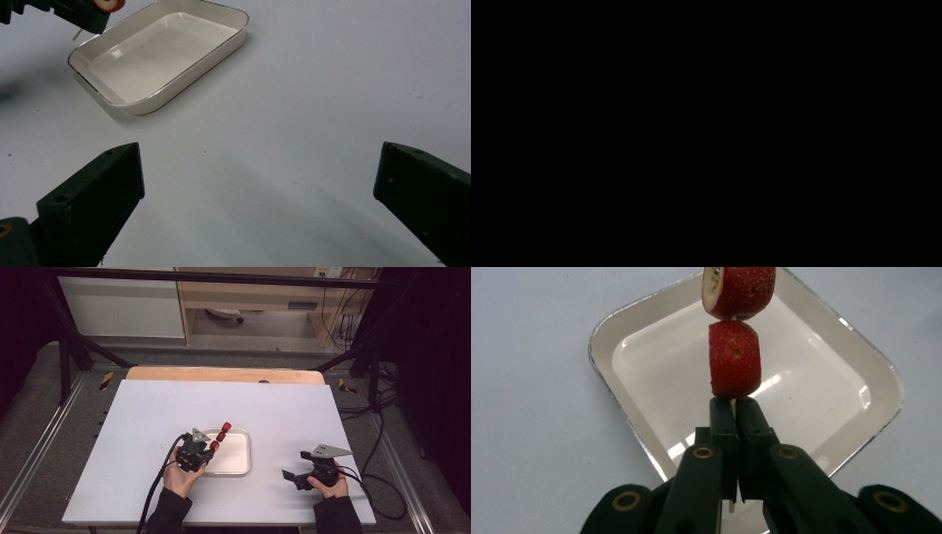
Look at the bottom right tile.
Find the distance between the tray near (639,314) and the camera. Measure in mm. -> 159 mm
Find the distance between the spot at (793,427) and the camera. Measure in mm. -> 146 mm
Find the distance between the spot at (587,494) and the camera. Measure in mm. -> 125 mm
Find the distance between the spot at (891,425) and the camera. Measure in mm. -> 154 mm
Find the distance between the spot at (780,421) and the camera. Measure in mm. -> 147 mm
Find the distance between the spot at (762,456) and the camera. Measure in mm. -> 77 mm
